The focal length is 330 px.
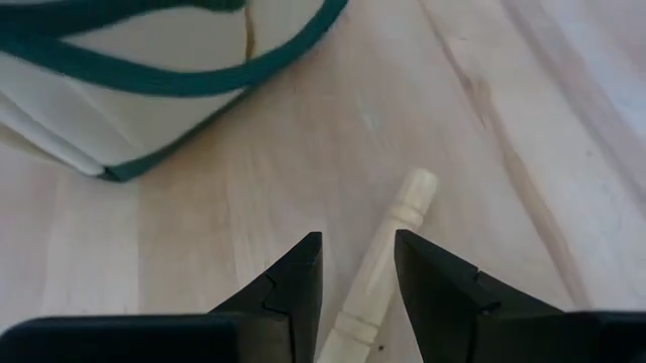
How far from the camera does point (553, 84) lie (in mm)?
177

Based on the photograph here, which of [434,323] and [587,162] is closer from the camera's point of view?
[434,323]

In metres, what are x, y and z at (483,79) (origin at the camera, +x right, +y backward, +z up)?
(0.089, -0.183, 0.059)

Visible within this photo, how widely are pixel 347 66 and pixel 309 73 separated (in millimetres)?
23

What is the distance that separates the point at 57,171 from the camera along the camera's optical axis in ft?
0.597

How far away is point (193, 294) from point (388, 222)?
0.311 ft

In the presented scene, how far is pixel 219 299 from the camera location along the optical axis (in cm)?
14.7

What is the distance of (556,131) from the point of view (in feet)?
0.544

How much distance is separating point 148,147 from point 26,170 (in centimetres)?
9.2

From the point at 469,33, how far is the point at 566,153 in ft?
0.297

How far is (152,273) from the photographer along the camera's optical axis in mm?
154

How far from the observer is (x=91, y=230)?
166 millimetres

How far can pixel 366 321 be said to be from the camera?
0.132 metres

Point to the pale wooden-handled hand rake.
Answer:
[389,251]

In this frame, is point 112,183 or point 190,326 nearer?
point 190,326

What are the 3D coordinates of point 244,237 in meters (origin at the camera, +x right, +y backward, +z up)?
(-0.039, -0.157, -0.025)

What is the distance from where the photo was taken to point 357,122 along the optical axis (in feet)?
0.585

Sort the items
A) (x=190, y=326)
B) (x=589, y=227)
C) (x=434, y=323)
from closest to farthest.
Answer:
(x=190, y=326), (x=434, y=323), (x=589, y=227)
